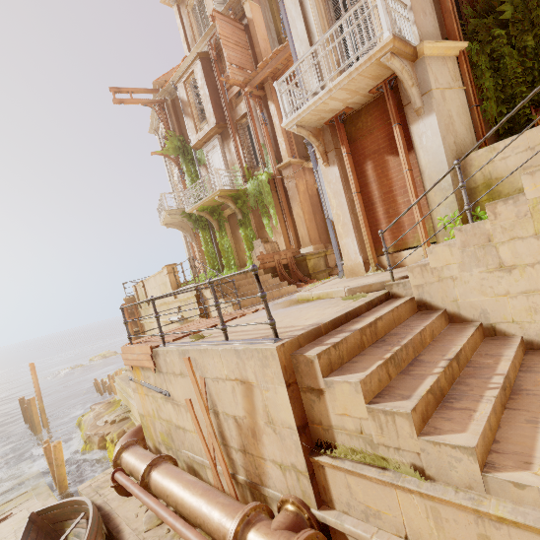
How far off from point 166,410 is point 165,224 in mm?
18593

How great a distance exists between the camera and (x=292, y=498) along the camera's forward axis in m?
3.86

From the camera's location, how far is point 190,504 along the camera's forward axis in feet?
15.1

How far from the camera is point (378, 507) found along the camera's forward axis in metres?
3.13

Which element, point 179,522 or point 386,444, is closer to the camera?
point 386,444

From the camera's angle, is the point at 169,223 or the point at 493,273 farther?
the point at 169,223

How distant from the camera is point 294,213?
1530 cm

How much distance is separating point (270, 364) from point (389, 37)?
6.47 meters

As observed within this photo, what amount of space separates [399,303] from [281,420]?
9.12 ft

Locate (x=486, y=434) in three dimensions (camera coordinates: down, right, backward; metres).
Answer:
(1.47, 1.93, -2.70)

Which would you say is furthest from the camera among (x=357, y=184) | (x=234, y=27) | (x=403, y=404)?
(x=234, y=27)

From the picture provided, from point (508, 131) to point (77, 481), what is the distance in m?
23.2

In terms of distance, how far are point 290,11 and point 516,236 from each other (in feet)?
29.9

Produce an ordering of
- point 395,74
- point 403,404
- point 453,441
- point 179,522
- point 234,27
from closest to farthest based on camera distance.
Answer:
point 453,441 → point 403,404 → point 179,522 → point 395,74 → point 234,27

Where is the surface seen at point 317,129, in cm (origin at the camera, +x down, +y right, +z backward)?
(-394, 136, -900)

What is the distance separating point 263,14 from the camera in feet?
52.9

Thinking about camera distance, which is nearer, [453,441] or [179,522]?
[453,441]

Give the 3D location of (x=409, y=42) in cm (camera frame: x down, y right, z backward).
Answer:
(-484, 299, -682)

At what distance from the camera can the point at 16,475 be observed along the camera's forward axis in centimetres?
1737

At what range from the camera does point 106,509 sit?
6.98 meters

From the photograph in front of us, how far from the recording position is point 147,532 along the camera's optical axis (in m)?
5.93

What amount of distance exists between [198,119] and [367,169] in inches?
561

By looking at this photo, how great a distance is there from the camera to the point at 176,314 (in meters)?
14.1
